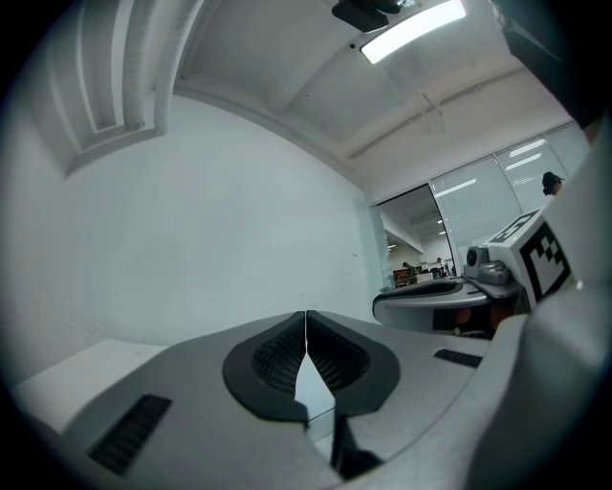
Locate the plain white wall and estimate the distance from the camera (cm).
column 221, row 221, 71.8 cm
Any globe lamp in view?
Nope.
